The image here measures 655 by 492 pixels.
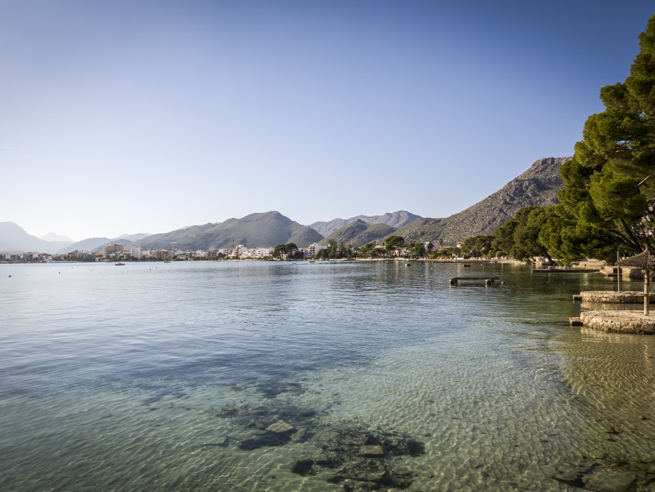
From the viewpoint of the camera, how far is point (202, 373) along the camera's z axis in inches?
491

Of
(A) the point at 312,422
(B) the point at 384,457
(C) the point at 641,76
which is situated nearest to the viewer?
(B) the point at 384,457

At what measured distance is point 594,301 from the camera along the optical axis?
89.5ft

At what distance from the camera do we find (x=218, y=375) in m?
12.2

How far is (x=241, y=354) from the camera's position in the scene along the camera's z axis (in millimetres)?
15038

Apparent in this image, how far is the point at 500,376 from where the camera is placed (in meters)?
11.5

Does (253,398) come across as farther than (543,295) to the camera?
No

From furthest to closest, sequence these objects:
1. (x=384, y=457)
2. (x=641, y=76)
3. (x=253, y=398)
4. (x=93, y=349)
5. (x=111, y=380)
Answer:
(x=641, y=76)
(x=93, y=349)
(x=111, y=380)
(x=253, y=398)
(x=384, y=457)

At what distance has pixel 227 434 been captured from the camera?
25.9 feet

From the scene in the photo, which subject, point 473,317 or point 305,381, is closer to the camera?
point 305,381

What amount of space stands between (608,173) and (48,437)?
32.4 meters

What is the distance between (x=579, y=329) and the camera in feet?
60.5

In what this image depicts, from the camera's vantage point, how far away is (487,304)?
1177 inches

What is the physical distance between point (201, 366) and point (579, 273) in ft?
232

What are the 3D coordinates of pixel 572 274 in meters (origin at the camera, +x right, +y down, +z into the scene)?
(40.13, 4.71, 64.04)

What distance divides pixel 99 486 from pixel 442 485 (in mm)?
5312

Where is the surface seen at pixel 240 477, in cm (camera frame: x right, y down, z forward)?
(-142, 376, 630)

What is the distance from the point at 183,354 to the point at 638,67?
2836cm

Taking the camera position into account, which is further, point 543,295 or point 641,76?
point 543,295

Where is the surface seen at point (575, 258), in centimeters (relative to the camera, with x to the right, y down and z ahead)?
(3132, 164, 4935)

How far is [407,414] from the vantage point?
29.1 ft

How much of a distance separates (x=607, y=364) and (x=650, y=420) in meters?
4.74

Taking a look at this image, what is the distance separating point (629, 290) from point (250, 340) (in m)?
34.6
